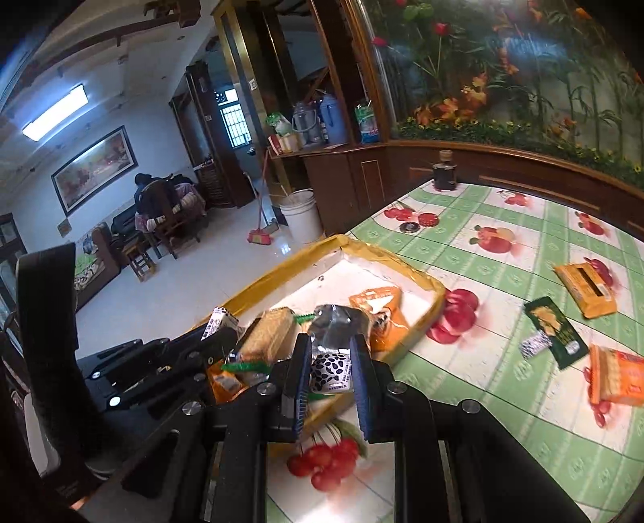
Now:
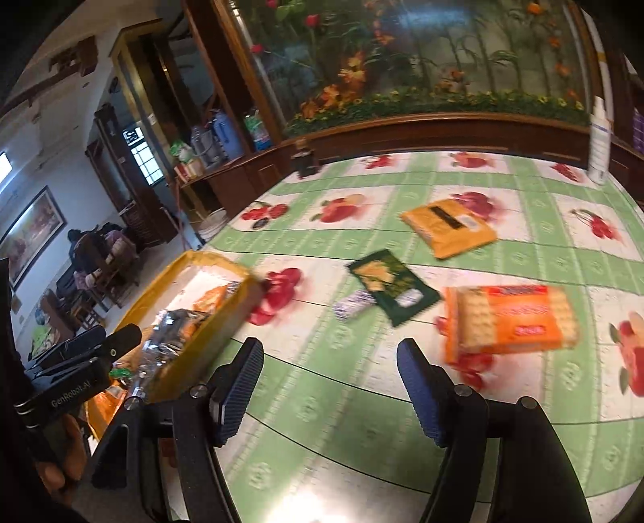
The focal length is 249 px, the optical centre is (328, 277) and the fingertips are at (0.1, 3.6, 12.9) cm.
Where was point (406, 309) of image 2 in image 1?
[570, 356]
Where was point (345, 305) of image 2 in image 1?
[534, 344]
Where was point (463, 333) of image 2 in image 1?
[605, 384]
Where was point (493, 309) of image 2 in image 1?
[620, 369]
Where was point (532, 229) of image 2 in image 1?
[634, 308]
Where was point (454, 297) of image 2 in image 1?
[597, 354]
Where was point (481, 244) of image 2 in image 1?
[609, 313]
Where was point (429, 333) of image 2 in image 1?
[580, 379]
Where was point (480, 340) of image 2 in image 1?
[613, 391]
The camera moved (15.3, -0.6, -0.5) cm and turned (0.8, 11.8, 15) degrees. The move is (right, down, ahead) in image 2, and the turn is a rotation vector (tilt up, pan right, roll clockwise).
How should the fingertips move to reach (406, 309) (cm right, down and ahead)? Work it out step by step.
Match in image 1: (570, 356)
Lens distortion: too large to triangulate
Depth by eye ≈ 19.8 cm
Right of the camera ≈ 6.4 cm
Down from the camera ≈ 2.7 cm
From the fingertips = (right, down, depth) - fingertips = (6.4, 2.7, 19.8) - (0.1, 3.6, 12.9) = (6.3, -0.9, 6.9) cm
Between the fingers? no
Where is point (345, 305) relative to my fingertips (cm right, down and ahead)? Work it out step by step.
Match in image 1: (534, 344)
Lens distortion: too large to triangulate
Depth by eye ≈ 21.2 cm
Right of the camera = (x - centre x) · depth / focal length = (345 - 328) · 21.2 / 249 = 1.4 cm
Down from the camera = (y - centre y) · depth / focal length = (305 - 277) · 21.2 / 249 = 2.4 cm
From the fingertips = (right, down, depth) - fingertips = (1.4, 2.4, 21.2) - (0.1, 3.6, 12.9) = (1.3, -1.2, 8.3) cm
Between the fingers? no
